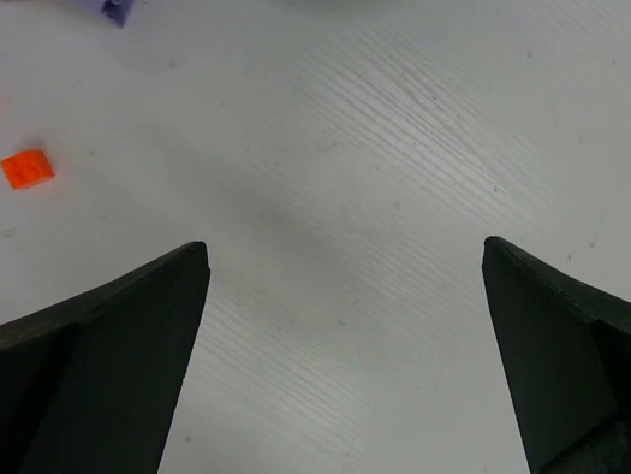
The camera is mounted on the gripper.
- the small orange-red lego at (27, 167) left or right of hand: left
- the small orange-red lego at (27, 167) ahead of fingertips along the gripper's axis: 80mm
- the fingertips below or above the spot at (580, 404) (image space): above
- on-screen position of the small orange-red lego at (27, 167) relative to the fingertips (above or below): above
